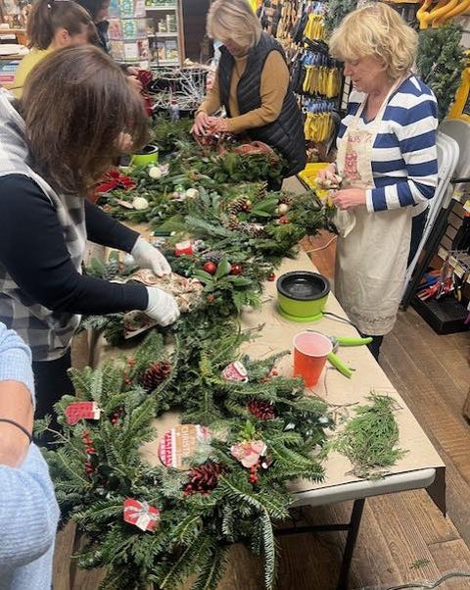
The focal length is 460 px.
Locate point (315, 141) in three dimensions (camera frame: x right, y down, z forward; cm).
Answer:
(78, -149, 449)

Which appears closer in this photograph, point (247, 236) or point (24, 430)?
point (24, 430)

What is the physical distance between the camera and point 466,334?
299 centimetres

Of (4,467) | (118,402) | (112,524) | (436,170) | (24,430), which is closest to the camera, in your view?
(4,467)

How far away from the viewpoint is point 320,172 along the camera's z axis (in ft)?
6.68

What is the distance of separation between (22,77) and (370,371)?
1.93 meters

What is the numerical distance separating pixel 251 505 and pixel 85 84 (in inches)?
37.9

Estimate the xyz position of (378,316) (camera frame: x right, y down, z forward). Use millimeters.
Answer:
(656, 96, 2117)

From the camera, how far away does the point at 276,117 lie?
2422 mm

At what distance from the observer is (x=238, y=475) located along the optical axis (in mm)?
955

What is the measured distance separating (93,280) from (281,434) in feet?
2.05

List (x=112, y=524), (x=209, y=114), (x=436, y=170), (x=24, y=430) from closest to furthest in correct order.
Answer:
1. (x=24, y=430)
2. (x=112, y=524)
3. (x=436, y=170)
4. (x=209, y=114)

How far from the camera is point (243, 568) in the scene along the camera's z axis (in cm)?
176

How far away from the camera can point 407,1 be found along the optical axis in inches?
107

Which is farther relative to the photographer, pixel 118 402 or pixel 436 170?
pixel 436 170

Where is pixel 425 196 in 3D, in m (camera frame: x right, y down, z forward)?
(0.70, -0.36, 1.69)

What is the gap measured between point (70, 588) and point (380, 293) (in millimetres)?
1687

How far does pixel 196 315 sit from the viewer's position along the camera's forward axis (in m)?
1.44

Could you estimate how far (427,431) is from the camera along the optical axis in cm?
232

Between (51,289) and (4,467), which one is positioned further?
(51,289)

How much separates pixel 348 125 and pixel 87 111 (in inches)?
46.3

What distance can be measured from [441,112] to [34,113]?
2263 millimetres

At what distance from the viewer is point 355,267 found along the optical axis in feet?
6.75
